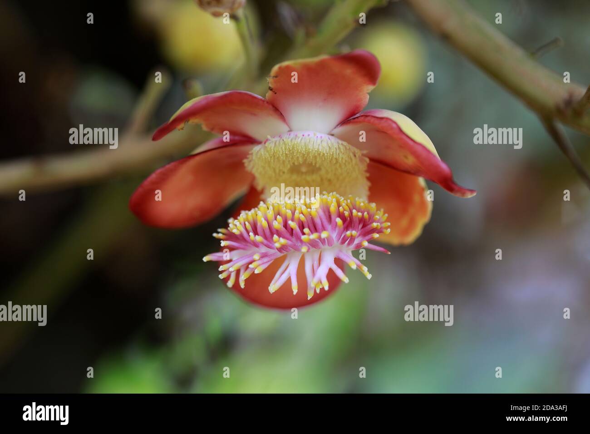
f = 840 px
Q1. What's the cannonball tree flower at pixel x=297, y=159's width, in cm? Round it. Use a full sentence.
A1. A grasp on the cannonball tree flower at pixel x=297, y=159 requires a jaw opening of about 10 cm.

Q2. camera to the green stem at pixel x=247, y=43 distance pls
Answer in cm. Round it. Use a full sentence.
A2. The green stem at pixel x=247, y=43 lies at roughly 27 cm from the camera.

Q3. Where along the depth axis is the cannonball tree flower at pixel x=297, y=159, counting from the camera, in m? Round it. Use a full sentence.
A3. The camera sees the cannonball tree flower at pixel x=297, y=159 at a depth of 0.27 m.

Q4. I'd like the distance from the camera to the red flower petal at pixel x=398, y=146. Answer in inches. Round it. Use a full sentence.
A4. The red flower petal at pixel x=398, y=146 has a depth from the camera of 10 in.

